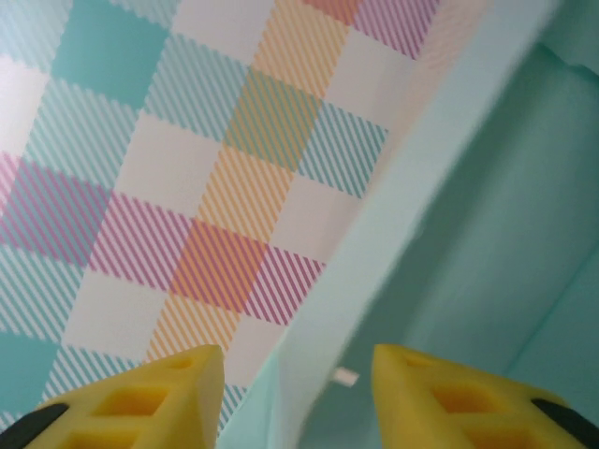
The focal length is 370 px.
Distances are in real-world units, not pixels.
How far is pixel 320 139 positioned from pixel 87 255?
0.927ft

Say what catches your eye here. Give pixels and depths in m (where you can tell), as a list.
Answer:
- box [487, 216]
- plaid wall [188, 188]: 0.398 m

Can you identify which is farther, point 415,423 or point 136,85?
point 136,85

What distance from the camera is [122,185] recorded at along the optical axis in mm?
384

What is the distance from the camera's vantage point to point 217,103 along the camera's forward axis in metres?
0.393

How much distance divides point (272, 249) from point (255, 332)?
10.2 centimetres

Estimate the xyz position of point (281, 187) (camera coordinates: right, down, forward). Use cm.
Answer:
(-1.5, -4.3, 41.8)

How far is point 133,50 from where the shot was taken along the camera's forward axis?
36.9cm

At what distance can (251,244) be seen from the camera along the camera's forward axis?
42.0 cm

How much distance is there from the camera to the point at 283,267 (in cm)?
43.1

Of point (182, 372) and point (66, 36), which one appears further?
point (66, 36)

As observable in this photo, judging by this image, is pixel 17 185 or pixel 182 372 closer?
pixel 182 372

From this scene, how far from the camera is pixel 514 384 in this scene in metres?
0.069

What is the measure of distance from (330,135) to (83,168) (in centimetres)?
26.6

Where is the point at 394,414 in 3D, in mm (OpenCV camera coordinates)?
(21, 39, 76)

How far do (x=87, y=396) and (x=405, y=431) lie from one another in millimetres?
59

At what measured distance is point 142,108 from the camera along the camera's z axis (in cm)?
37.8

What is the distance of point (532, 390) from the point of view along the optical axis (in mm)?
67
